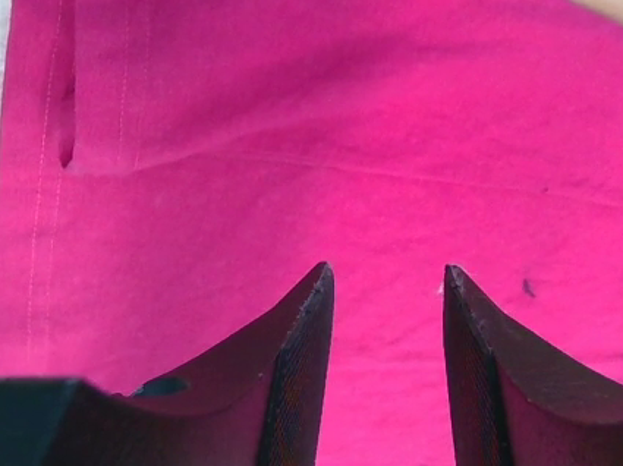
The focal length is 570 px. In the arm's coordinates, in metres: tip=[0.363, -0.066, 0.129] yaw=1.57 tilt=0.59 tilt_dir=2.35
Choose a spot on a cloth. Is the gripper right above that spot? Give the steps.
Cloth: pixel (266, 85)
Spot straight below the gripper: (271, 137)
Gap right in the image ≈ -0.001 m
Gap up in the image ≈ 0.023 m
Image right, in the arm's axes = (cos(yaw), sin(yaw)) = (cos(1.57), sin(1.57)) = (0.001, 1.000)
Image up, in the arm's axes = (-sin(yaw), cos(yaw)) = (-1.000, 0.001)
Move = gap right × image right + gap up × image up = -0.001 × (0.001, 1.000) + 0.023 × (-1.000, 0.001) = (-0.023, -0.001) m
Goal = tip + move = (0.363, -0.066) + (-0.023, -0.001) = (0.340, -0.067) m
Length of the move = √((-0.023)² + (-0.001)²) = 0.023 m
Lined up (within 0.02 m)? 0.023 ≥ 0.02, so no
